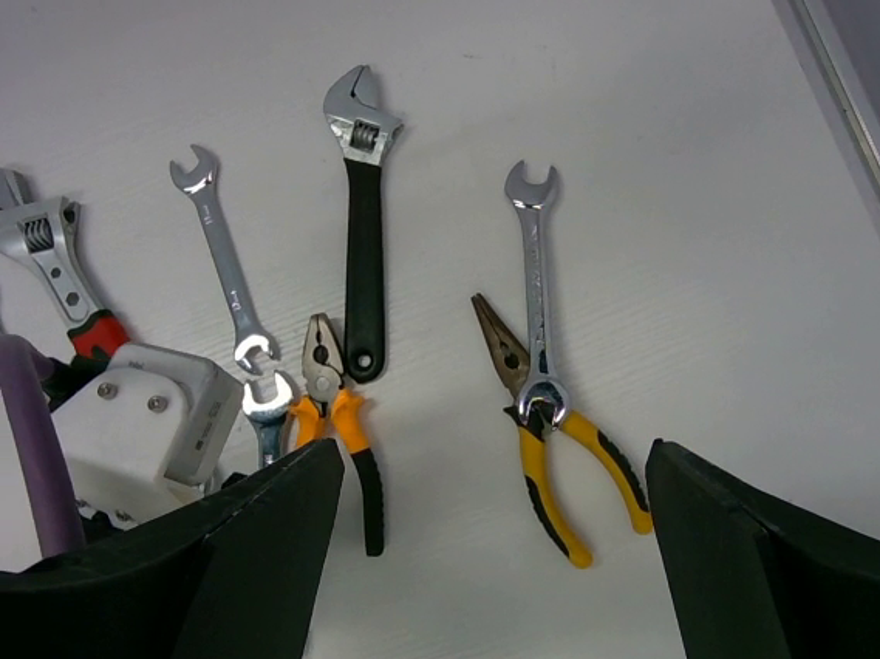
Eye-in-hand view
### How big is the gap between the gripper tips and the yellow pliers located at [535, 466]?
Roughly 19 centimeters.

